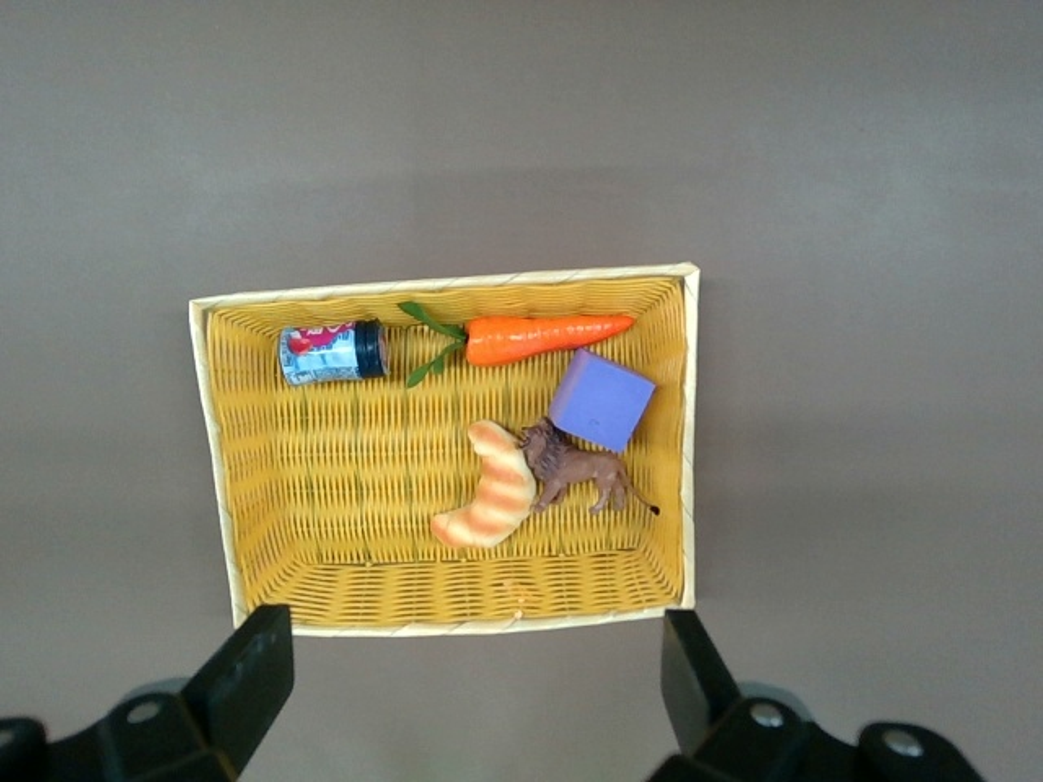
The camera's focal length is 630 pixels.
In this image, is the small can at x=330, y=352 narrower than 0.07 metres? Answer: Yes
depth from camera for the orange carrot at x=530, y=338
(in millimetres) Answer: 511 millimetres
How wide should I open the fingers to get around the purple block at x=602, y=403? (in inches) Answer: 2.7 inches
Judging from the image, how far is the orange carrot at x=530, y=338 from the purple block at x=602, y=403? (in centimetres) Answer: 7.8 centimetres
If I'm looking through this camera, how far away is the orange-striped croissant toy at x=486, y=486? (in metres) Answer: 0.545 metres
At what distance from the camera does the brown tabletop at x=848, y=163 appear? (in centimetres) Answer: 52.7 centimetres
